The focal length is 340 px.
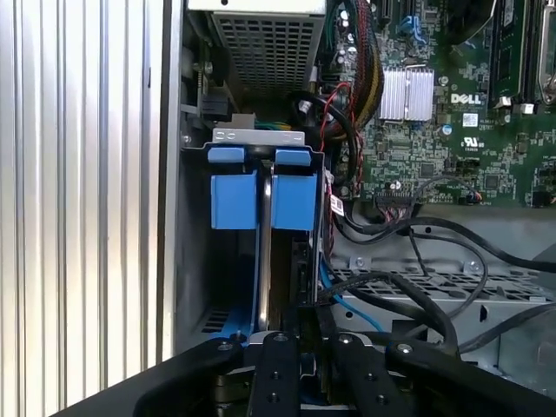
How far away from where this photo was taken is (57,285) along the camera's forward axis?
1.069ft

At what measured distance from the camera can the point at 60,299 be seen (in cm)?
32.9

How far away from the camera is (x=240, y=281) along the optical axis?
300 millimetres

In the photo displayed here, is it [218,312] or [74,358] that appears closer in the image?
[218,312]

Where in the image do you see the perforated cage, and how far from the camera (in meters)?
[268,43], 0.181 meters

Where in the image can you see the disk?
[265, 261]

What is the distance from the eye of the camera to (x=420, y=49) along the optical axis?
293mm

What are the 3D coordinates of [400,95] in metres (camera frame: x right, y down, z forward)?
(0.103, -0.098, 0.291)

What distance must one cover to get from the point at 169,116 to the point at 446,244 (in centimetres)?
27.1

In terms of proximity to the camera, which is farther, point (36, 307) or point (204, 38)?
point (36, 307)

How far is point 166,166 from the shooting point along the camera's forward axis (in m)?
0.151

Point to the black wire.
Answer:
[391,282]

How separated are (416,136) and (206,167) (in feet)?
0.677

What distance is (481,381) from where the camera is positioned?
7.9 centimetres

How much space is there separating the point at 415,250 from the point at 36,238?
354 mm

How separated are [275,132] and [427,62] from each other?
20.7cm

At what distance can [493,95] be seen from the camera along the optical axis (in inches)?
11.39

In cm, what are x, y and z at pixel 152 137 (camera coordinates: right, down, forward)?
(-12.1, -6.9, 32.3)

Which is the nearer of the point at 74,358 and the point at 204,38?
the point at 204,38

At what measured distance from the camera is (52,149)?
321 millimetres
